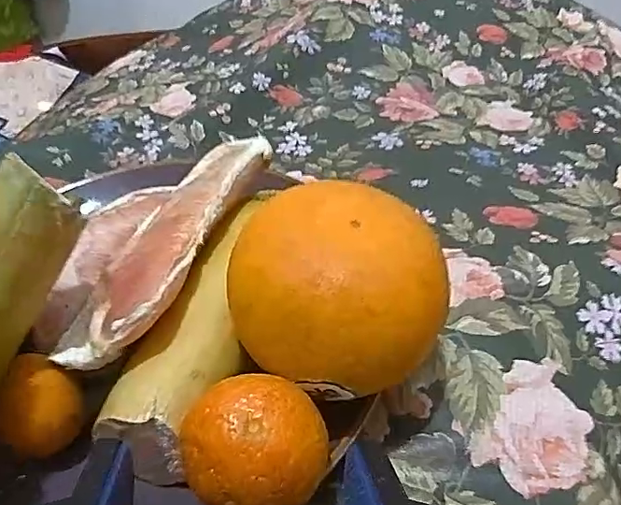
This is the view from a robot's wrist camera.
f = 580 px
nearer the camera? point (281, 107) or point (209, 292)
Tell me briefly. Should be point (209, 292).
I'm wondering how far point (336, 195) is from point (209, 292). Tell me briefly. roughly 5.0 cm
Which is the far one, point (517, 83) or point (217, 348)? Answer in a sentence. The more distant is point (517, 83).
How far does the camera sit from point (462, 344)? Tell me briefly. About 19.2 cm from the camera.
Estimate depth: point (336, 195). Tell me briefly. Looks like 15.9 cm.
Point (517, 83) and point (281, 107): distance? Tell me briefly. About 18.7 cm apart.
dist point (462, 344) to point (409, 300)? Tell me briefly. Best guess: 5.9 cm.
Along the viewing direction, how far away is point (409, 300)? Answer in a sentence. It's 14.3 cm away.
